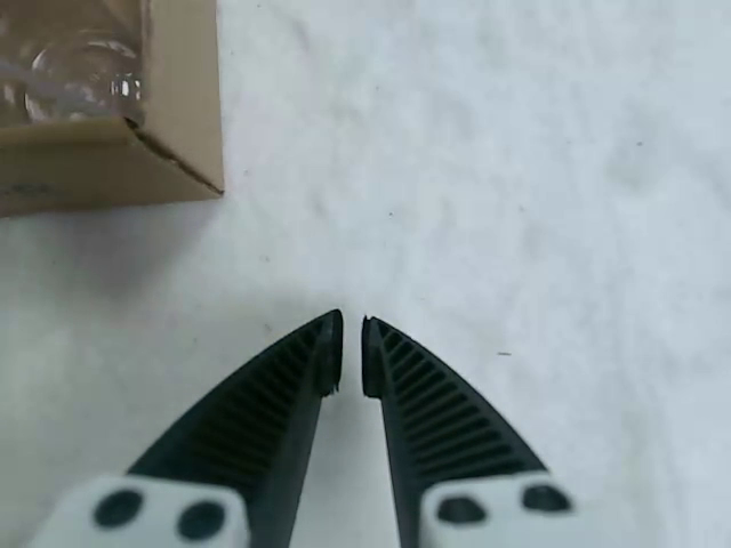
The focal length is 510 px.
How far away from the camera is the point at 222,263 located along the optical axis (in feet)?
0.541

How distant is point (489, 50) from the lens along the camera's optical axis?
17.0 centimetres

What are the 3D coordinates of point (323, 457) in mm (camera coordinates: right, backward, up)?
(-15, -158, -56)

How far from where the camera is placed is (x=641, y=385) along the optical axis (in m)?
0.156

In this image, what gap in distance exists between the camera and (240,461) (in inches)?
3.50

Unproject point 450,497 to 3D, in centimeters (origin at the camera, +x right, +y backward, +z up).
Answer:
(1.1, -7.7, -3.3)

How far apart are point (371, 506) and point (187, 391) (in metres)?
0.066

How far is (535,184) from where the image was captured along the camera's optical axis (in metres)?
0.165

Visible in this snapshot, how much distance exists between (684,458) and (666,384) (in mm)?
22

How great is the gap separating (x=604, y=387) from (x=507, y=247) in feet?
0.169

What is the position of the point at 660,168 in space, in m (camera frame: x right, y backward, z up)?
(0.091, -0.163, 0.034)

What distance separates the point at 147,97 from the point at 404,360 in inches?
3.15

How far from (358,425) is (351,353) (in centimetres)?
2.2

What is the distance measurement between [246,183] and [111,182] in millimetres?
41

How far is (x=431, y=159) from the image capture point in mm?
167

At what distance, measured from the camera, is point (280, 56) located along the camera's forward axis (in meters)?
0.171

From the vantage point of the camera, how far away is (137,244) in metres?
0.166

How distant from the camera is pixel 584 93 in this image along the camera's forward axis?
167 millimetres
